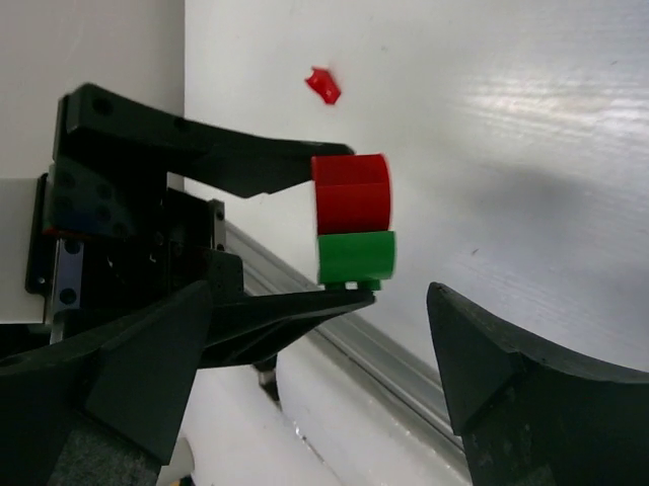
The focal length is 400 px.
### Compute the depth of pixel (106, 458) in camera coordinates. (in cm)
Seen from the camera, pixel (106, 458) lies at a depth of 8.3 cm.

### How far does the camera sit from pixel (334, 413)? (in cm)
Relative to the camera, pixel (334, 413) sits at a depth of 43.8 cm.

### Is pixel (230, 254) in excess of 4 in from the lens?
Yes.

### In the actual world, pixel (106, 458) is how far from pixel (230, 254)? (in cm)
Taking depth into account, pixel (106, 458) and pixel (230, 254) are 14.2 cm apart.

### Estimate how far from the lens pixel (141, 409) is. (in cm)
Looking through the camera, pixel (141, 409) is about 9.7 cm away.

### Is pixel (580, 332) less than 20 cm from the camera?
No.

